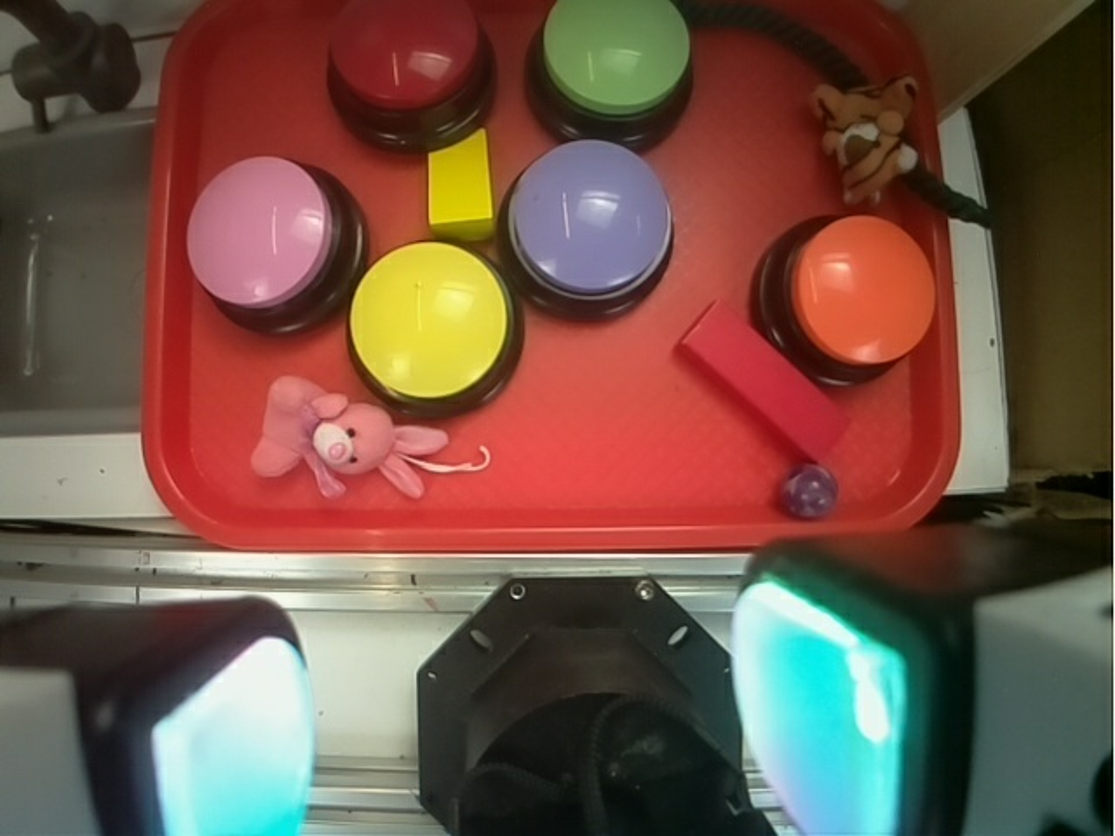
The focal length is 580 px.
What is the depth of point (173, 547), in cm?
27.3
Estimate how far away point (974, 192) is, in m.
0.297
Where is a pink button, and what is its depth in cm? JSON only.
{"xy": [262, 222], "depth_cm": 25.1}
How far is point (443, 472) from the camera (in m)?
0.287
